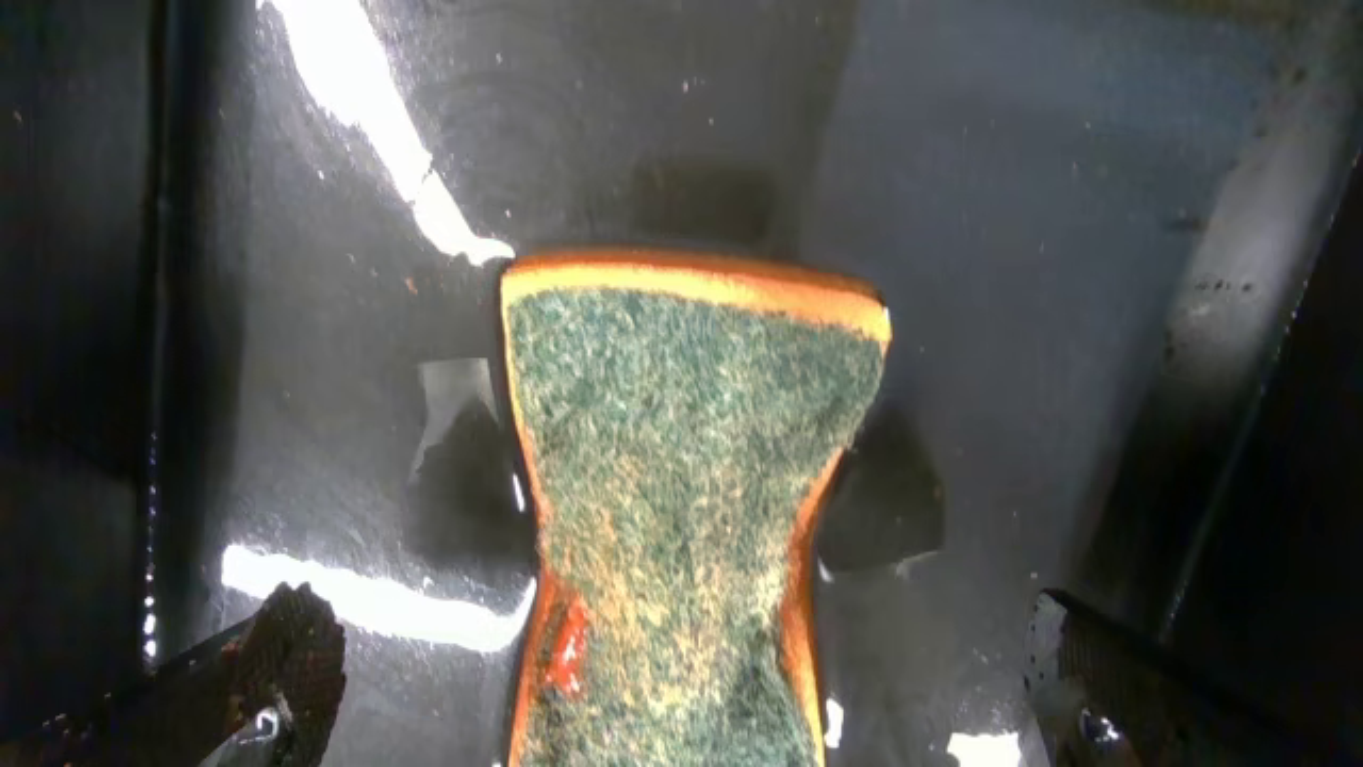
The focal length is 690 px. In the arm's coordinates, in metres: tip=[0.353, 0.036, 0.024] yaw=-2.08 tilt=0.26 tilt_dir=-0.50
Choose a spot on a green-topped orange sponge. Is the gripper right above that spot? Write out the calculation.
Green-topped orange sponge: pixel (682, 512)
Going straight down, the gripper lands at: (677, 610)
Error right in the picture: about 0.000 m
Error up in the picture: about 0.015 m
Picture right, in the arm's axes = (cos(yaw), sin(yaw)) = (cos(-2.08), sin(-2.08)) = (-0.487, -0.873)
Picture up, in the arm's axes = (-sin(yaw), cos(yaw)) = (0.873, -0.487)
Move = error right * picture right + error up * picture up = 0.000 * (-0.487, -0.873) + 0.015 * (0.873, -0.487) = (0.013, -0.007) m
Goal = tip + move = (0.353, 0.036) + (0.013, -0.007) = (0.366, 0.029) m
Distance to move = sqrt(0.013^2 + (-0.007)^2) = 0.015 m
Lined up (within 0.02 m)? 0.015 < 0.02, so yes
